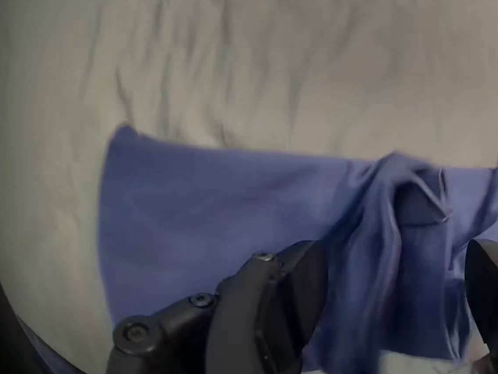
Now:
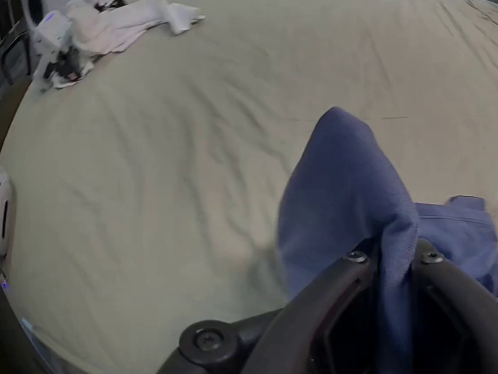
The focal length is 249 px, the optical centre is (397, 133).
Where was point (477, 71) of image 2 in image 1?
out of view
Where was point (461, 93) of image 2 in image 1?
[495, 29]
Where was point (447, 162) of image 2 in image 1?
[464, 95]
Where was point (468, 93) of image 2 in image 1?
out of view
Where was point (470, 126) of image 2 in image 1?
out of view
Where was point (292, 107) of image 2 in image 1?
out of view
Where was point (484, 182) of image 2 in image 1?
out of view
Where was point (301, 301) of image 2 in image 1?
on the gripper
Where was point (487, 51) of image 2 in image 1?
out of view
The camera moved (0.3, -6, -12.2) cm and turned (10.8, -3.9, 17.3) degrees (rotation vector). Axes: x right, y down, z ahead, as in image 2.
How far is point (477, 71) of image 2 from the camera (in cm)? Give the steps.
In image 1: out of view, so can't triangulate
Depth by eye ≈ 58.3 cm
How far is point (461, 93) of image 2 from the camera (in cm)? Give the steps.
In image 1: (495, 29)
Lens distortion: too large to triangulate
Depth by eye ≈ 49.9 cm
